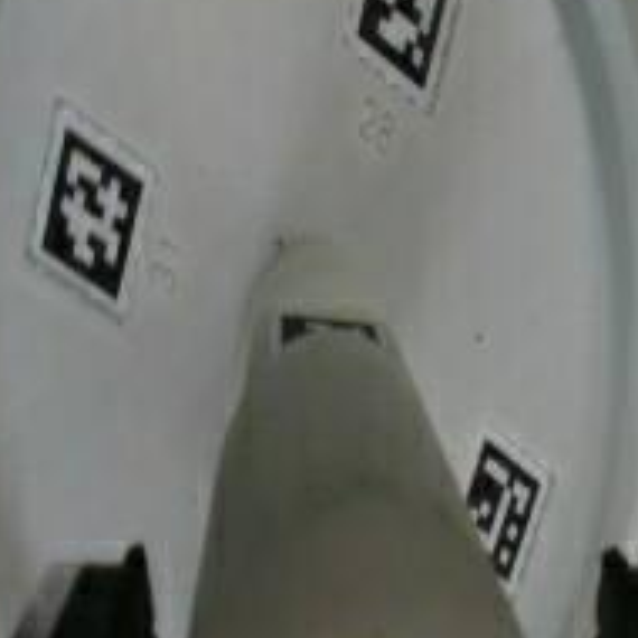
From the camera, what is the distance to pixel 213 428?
0.151 m

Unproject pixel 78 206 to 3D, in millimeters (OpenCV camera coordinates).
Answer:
(-62, -16, 140)

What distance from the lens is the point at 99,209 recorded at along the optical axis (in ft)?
0.463

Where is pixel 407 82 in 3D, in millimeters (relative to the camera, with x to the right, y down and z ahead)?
(24, -36, 143)

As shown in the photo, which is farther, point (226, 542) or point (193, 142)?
point (193, 142)

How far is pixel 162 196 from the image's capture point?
142 mm

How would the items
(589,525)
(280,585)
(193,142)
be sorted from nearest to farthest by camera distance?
(280,585) → (193,142) → (589,525)

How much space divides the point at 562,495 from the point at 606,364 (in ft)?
0.085

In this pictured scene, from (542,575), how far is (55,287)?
0.493 ft

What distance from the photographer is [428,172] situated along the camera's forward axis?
14.6cm

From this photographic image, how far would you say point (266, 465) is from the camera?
0.067 m

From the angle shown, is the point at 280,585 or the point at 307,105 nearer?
the point at 280,585

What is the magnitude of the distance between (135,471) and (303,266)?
57 mm

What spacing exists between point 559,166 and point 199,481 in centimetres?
11.4

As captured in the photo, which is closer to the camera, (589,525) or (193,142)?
(193,142)

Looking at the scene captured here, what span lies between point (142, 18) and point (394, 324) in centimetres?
8.1

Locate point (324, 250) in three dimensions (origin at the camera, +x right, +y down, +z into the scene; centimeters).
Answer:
(0.1, -1.1, 14.6)

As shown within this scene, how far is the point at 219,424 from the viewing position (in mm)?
151

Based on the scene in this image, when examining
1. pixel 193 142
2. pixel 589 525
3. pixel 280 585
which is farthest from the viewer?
pixel 589 525

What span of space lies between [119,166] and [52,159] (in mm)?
16

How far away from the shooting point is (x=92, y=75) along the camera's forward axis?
137 millimetres

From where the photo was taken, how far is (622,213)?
14.8 centimetres

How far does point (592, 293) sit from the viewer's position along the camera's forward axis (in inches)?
6.05
